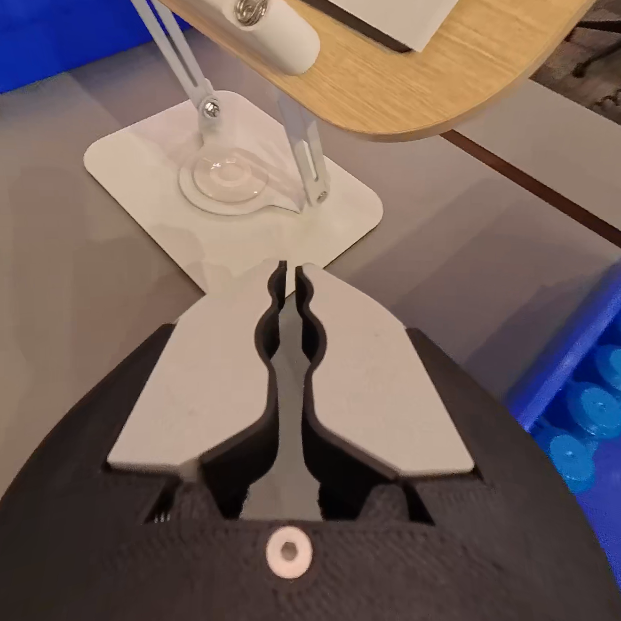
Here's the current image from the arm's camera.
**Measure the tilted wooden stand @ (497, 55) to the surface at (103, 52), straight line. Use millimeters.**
roughly 433mm

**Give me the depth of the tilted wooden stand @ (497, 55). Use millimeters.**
roughly 105mm

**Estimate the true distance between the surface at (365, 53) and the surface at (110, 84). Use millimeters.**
roughly 358mm

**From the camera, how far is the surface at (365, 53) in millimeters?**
roughly 120mm

